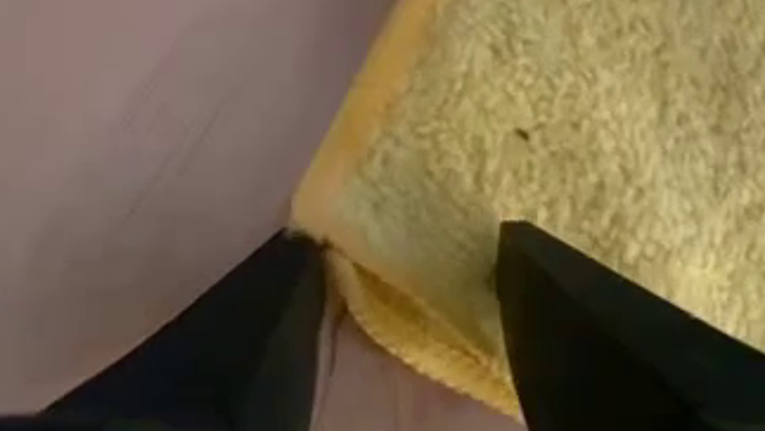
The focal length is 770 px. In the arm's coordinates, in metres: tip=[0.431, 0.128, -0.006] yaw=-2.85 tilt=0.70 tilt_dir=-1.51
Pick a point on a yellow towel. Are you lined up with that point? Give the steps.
Yellow towel: pixel (709, 98)
Going straight down, the gripper lands at: (405, 254)
Error right in the image ~ 0.051 m
Error up in the image ~ 0.027 m
Image right, in the arm's axes = (cos(yaw), sin(yaw)) = (cos(-2.85), sin(-2.85)) = (-0.958, -0.287)
Image up, in the arm's axes = (-sin(yaw), cos(yaw)) = (0.287, -0.958)
Move = error right * image right + error up * image up = 0.051 * (-0.958, -0.287) + 0.027 * (0.287, -0.958) = (-0.041, -0.041) m
New position = tip + move = (0.431, 0.128) + (-0.041, -0.041) = (0.390, 0.087) m
Length of the move = sqrt((-0.041)**2 + (-0.041)**2) = 0.058 m
Lined up (within 0.02 m)? 0.058 >= 0.02, so no
